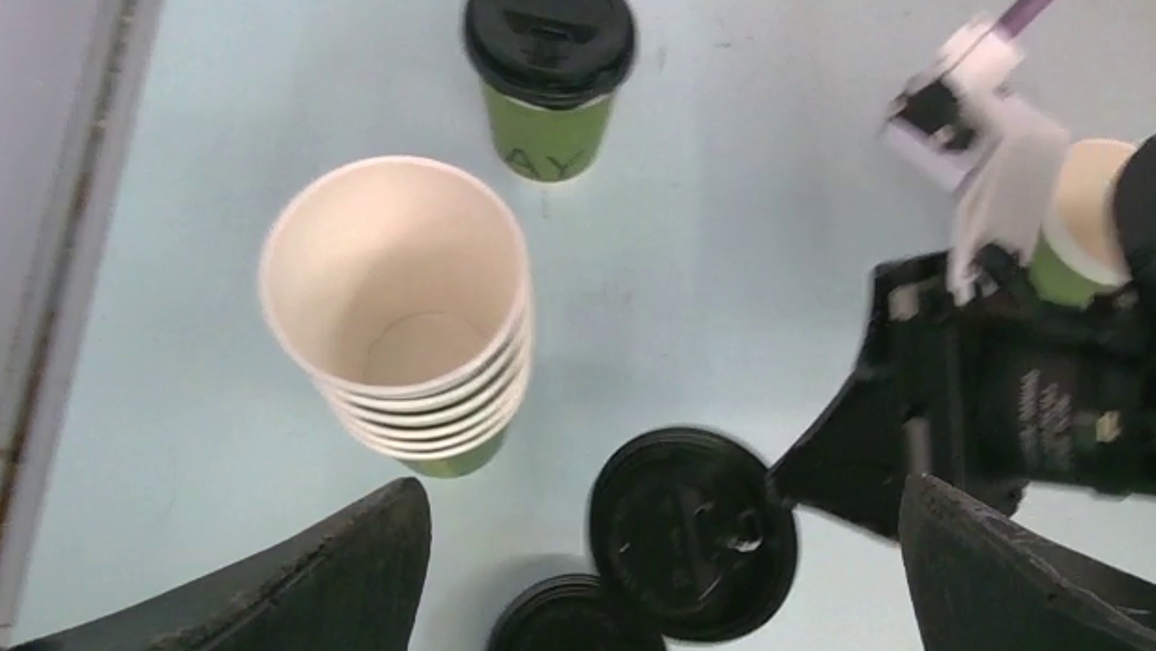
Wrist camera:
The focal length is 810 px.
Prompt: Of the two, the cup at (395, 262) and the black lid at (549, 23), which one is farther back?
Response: the black lid

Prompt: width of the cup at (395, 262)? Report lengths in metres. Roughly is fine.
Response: 0.09 metres

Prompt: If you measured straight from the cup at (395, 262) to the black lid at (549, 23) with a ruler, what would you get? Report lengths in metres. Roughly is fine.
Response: 0.16 metres

